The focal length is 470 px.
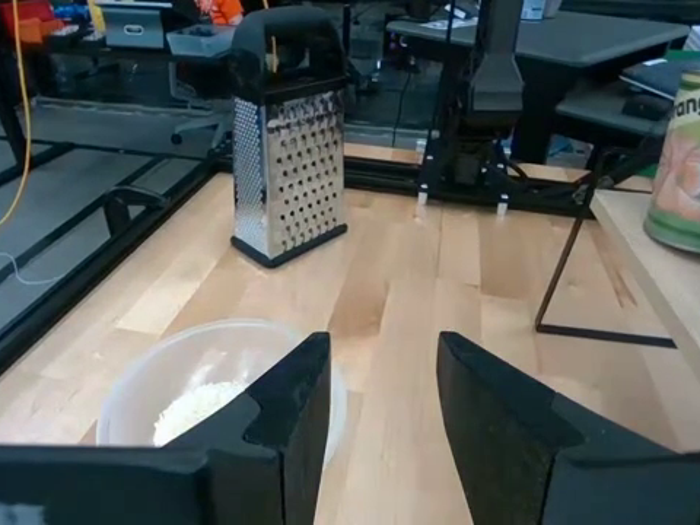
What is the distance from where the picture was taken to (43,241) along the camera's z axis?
2060mm

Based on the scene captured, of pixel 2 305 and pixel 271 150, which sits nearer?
pixel 271 150

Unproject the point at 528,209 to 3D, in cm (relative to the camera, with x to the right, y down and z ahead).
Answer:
(24.1, -7.2, 64.4)

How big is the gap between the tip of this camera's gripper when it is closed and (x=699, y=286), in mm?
246

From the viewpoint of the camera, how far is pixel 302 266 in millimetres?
518

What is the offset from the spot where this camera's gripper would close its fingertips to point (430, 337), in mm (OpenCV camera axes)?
(66, 48, 323)

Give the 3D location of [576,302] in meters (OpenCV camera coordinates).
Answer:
(0.231, 0.041, 0.486)

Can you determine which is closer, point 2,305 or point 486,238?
point 486,238

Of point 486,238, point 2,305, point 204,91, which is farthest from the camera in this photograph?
point 204,91

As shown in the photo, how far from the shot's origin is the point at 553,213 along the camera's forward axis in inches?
25.27

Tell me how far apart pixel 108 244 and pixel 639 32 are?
1164mm

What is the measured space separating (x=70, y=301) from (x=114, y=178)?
2.503 meters

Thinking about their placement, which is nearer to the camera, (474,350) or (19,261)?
(474,350)

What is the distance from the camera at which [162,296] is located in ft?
1.519

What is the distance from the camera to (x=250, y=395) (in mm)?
73

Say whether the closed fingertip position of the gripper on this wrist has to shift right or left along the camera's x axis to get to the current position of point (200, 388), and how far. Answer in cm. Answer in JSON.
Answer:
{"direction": "left", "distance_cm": 12.2}

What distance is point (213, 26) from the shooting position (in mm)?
1858

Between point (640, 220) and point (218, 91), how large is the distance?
2.595 meters

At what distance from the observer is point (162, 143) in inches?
120.34

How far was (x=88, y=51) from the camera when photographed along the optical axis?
187.5 centimetres

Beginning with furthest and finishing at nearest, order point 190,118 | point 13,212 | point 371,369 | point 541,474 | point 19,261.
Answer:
point 190,118 → point 13,212 → point 19,261 → point 371,369 → point 541,474

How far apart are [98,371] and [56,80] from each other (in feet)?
12.821

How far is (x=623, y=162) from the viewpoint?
60.3cm

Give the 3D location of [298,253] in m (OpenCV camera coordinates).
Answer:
(-0.059, -0.011, 0.531)

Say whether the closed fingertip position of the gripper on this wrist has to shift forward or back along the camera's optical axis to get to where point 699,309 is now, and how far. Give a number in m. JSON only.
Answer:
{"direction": "forward", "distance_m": 0.140}

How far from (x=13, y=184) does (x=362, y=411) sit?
2910mm

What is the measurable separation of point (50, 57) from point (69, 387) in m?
4.017
